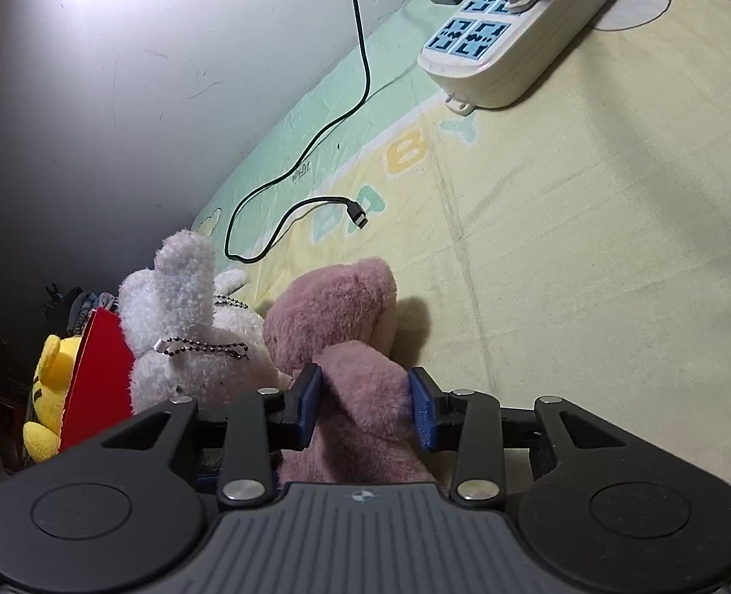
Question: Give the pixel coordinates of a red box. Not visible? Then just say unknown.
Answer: <97, 373>

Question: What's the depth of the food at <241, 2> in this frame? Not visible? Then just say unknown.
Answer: unknown

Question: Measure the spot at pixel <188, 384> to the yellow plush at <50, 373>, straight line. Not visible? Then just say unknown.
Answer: 15.6 cm

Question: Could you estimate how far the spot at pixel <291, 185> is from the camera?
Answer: 40.4 cm

